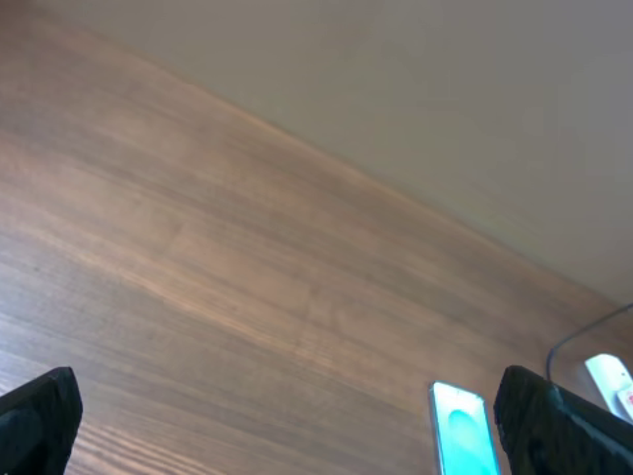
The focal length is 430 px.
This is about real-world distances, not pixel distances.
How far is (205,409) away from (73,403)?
0.930 ft

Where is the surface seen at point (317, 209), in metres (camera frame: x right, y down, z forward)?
(0.000, -0.039, 0.594)

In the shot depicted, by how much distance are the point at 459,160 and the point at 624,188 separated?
9.80 inches

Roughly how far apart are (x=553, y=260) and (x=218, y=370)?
0.657m

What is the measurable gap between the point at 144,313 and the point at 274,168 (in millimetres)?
302

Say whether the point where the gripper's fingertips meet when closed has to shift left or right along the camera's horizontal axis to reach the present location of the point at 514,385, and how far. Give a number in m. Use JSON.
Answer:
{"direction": "right", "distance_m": 0.048}

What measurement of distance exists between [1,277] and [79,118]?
0.240 meters

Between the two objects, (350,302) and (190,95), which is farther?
(190,95)

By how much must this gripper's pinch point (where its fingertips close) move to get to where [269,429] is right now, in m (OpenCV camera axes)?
(-0.034, 0.131, 0.269)

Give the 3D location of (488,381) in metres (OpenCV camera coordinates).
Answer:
(0.208, 0.175, 0.529)

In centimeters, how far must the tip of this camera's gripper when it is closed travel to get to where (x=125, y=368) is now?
29.6

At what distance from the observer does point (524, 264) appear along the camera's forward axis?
29.83 inches

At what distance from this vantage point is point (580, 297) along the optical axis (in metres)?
0.774

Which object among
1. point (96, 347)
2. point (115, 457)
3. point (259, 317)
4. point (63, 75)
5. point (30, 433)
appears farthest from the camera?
point (63, 75)

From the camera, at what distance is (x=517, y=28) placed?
21.52 inches

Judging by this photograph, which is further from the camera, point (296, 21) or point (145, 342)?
point (296, 21)

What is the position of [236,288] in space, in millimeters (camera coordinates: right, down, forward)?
(-84, 53, 444)

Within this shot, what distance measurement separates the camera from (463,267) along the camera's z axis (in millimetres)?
668

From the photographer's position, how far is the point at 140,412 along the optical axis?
1.064 ft

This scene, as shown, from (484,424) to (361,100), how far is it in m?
0.453

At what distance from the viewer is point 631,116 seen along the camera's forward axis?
23.64 inches

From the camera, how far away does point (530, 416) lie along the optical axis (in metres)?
0.085

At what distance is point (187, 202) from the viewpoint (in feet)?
1.609

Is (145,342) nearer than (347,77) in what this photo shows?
Yes

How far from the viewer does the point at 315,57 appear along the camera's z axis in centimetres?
60.4

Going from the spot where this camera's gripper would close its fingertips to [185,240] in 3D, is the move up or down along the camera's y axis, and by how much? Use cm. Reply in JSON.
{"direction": "up", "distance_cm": 3.0}

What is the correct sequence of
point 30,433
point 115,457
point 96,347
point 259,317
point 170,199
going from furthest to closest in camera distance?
point 170,199 → point 259,317 → point 96,347 → point 115,457 → point 30,433
